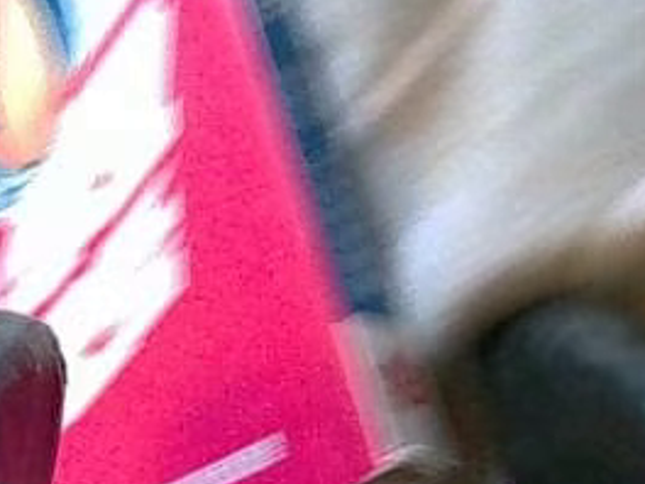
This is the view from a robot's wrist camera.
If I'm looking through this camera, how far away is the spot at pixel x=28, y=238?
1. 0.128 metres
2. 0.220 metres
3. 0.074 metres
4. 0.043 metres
1.

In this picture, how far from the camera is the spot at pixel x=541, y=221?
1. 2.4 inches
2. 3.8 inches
2.

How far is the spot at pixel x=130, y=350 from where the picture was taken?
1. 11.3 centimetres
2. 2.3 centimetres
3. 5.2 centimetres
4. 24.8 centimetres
1.

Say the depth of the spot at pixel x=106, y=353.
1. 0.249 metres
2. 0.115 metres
2.

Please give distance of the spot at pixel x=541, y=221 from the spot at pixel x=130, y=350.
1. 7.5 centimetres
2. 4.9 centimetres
2.

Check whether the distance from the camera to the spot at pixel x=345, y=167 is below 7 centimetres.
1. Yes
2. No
2.

